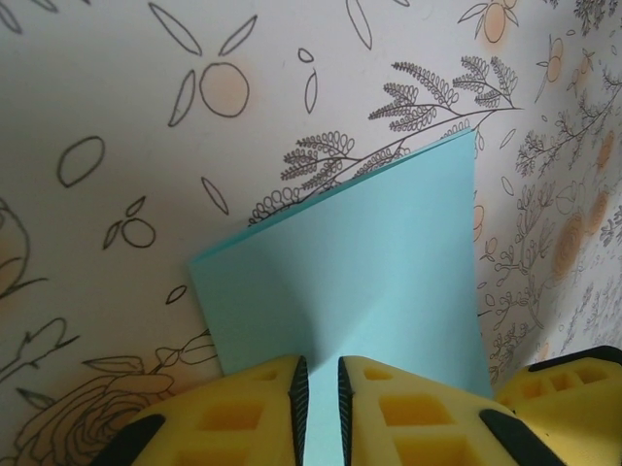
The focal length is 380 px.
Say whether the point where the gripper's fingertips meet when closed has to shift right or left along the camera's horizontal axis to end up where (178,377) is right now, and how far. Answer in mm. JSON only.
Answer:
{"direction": "left", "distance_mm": 28}

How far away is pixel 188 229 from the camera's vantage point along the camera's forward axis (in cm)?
6.8

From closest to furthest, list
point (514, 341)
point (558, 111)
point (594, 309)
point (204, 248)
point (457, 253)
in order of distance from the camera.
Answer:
point (204, 248), point (457, 253), point (558, 111), point (514, 341), point (594, 309)

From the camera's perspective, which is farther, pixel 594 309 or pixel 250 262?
pixel 594 309

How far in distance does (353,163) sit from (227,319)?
0.147 feet

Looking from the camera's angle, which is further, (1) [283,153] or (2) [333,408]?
(2) [333,408]

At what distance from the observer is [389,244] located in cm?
10.3

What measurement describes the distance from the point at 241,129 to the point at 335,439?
9.3 cm

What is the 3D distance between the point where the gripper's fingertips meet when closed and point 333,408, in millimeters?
21

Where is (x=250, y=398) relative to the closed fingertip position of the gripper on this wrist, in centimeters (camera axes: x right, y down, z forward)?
(-1.4, -0.4, -2.4)

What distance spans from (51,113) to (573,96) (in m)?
0.186

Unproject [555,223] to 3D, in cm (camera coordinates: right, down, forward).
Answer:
(11.7, -0.5, 18.2)

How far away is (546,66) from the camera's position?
5.39 inches

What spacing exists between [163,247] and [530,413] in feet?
0.547

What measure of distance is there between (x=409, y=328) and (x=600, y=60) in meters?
0.151

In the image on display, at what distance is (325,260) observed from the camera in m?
0.090

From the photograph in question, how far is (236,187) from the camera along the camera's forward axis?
71 mm

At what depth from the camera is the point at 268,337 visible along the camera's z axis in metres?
0.085

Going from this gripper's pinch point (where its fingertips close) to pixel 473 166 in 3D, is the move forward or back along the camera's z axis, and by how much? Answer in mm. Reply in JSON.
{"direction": "forward", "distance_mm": 29}

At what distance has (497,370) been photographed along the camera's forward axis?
181mm

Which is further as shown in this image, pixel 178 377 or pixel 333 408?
pixel 333 408

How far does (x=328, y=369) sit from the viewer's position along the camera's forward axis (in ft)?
0.332

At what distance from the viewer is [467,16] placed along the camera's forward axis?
0.102 m

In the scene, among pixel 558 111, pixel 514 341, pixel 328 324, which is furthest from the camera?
pixel 514 341

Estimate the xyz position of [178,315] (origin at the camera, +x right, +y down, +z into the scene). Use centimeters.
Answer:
(-2.5, 1.5, 7.0)

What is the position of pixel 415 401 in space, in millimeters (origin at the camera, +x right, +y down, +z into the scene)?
(19, 31, 70)

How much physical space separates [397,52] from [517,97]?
64mm
